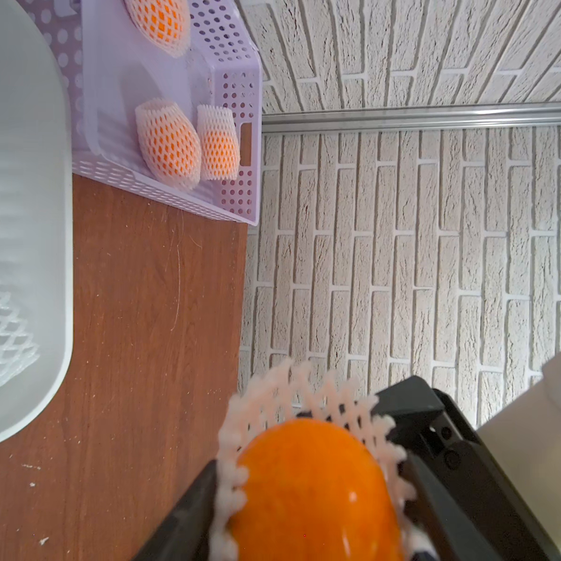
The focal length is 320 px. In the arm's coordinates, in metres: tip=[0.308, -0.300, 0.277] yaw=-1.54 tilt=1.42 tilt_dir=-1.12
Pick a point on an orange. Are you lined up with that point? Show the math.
Orange: at (318, 511)
Where the gripper would land if lowered vertically: (316, 468)
Error right in the image ≈ -0.019 m
Error up in the image ≈ 0.002 m
Image right, in the arm's axes = (cos(yaw), sin(yaw)) = (cos(-1.54), sin(-1.54)) = (0.031, -1.000)
Image up, in the arm's axes = (-sin(yaw), cos(yaw)) = (1.000, 0.031)
Move = error right × image right + error up × image up = -0.019 × (0.031, -1.000) + 0.002 × (1.000, 0.031) = (0.001, 0.019) m
New position = tip + move = (0.308, -0.300) + (0.001, 0.019) = (0.309, -0.281) m
Distance to move = √(0.001² + 0.019²) = 0.019 m
Lined up (within 0.02 m)? 0.019 < 0.02, so yes
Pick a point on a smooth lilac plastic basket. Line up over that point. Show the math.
Smooth lilac plastic basket: at (118, 71)
Where the gripper would land if lowered vertically: (316, 468)
Error right in the image ≈ 0.214 m (measured in the arm's xy plane; from this camera angle, the point appears left of the landing spot)
Error up in the image ≈ 0.254 m
Image right, in the arm's axes = (cos(yaw), sin(yaw)) = (cos(-1.54), sin(-1.54)) = (0.031, -1.000)
Image up, in the arm's axes = (-sin(yaw), cos(yaw)) = (1.000, 0.031)
Move = error right × image right + error up × image up = 0.214 × (0.031, -1.000) + 0.254 × (1.000, 0.031) = (0.261, -0.206) m
New position = tip + move = (0.308, -0.300) + (0.261, -0.206) = (0.569, -0.506) m
Distance to move = √(0.261² + (-0.206)²) = 0.333 m
Lined up already (within 0.02 m)? 0.333 ≥ 0.02, so no
